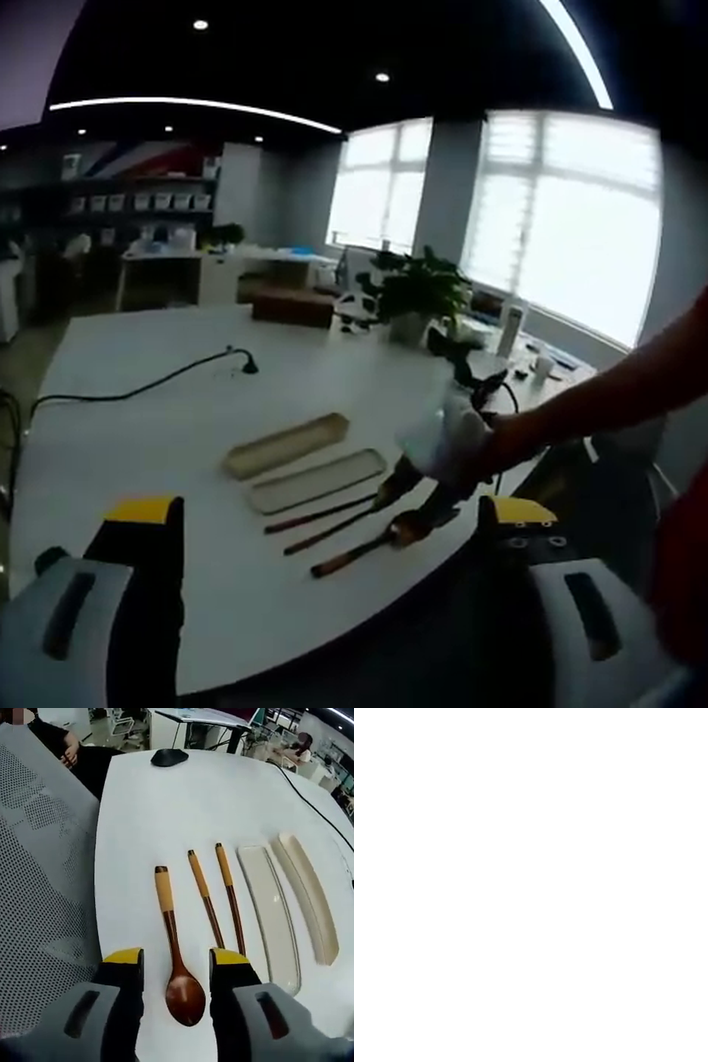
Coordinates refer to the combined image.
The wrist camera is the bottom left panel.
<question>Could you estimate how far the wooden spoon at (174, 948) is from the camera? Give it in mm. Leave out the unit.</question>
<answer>152</answer>
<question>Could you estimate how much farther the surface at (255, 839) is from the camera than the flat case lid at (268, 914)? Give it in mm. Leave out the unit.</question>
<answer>43</answer>
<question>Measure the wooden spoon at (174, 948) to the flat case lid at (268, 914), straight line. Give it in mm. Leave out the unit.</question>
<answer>125</answer>
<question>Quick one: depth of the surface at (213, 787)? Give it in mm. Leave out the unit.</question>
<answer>260</answer>
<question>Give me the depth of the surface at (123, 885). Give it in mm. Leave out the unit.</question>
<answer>175</answer>
